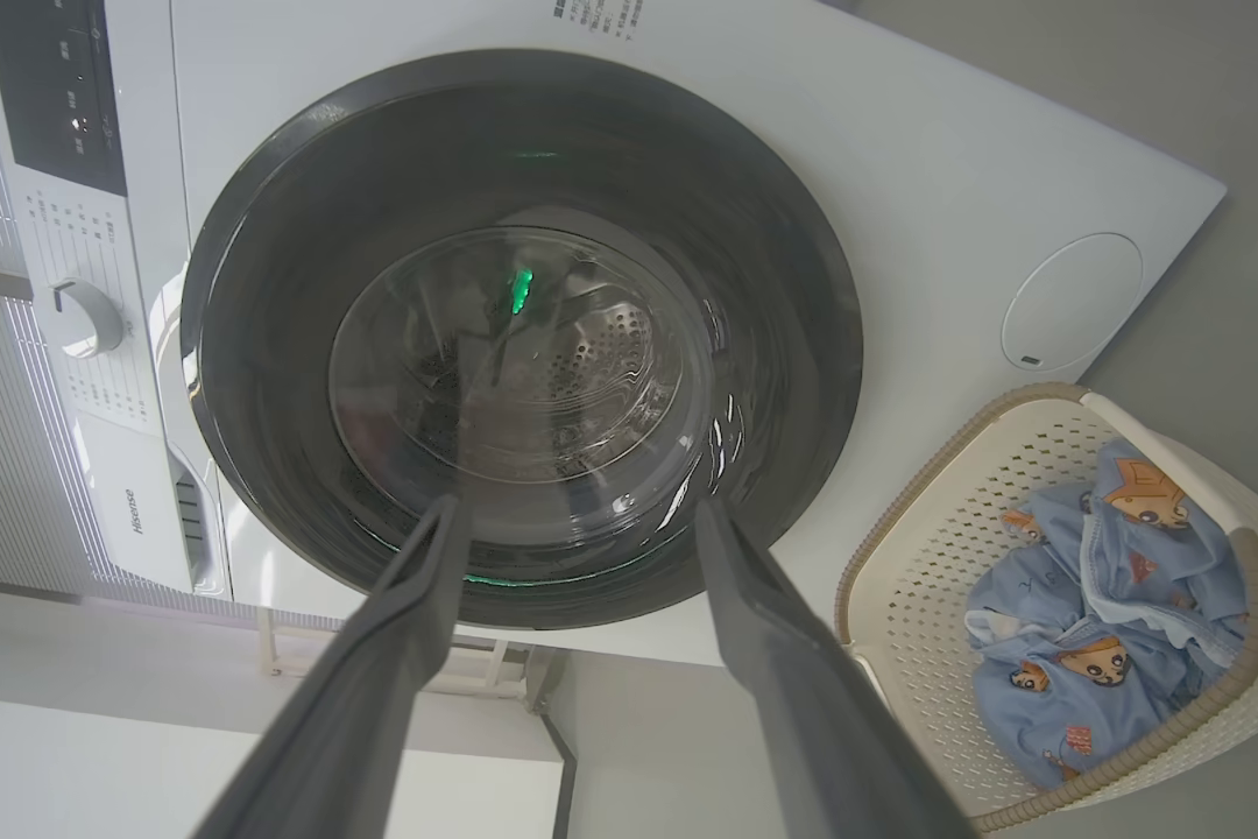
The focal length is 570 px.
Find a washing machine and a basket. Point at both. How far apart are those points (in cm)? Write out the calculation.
Washing machine: at (582, 263), depth ~ 40.9 cm
Basket: at (1027, 446), depth ~ 41.6 cm
Difference in the image plane ~ 35.6 cm
Depth difference = 41.6 - 40.9 = 0.7 cm
Total distance = sqrt(difference in the image plane**2 + depth difference**2) = sqrt(35.6**2 + 0.7**2) = 35.6 cm
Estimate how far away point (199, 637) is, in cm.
164.8
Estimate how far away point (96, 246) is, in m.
0.364
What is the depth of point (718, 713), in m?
0.906
